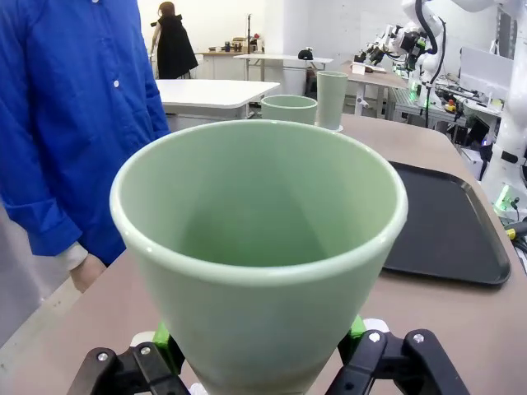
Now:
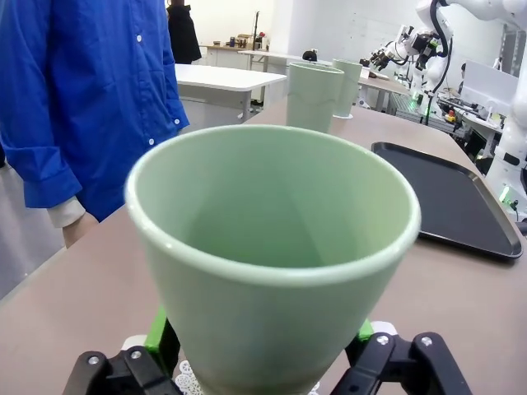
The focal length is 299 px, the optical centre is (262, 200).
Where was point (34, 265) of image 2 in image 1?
[51, 290]
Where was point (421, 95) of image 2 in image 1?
[419, 85]
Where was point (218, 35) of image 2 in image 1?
[213, 41]
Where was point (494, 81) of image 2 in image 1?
[491, 67]
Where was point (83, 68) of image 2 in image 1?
[66, 123]
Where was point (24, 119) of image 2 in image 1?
[18, 179]
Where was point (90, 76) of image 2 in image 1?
[74, 129]
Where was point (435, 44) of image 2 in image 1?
[422, 44]
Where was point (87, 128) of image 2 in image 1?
[79, 179]
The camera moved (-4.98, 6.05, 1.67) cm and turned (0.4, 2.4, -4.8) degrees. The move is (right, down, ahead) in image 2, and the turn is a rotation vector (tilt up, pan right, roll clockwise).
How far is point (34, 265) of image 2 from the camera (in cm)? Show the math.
Same point in image 1: (51, 290)
Lens distortion: too large to triangulate
Depth ≈ 125.4 cm
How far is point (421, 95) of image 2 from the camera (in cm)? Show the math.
Same point in image 1: (419, 85)
Lens distortion: too large to triangulate
Depth ≈ 230.7 cm
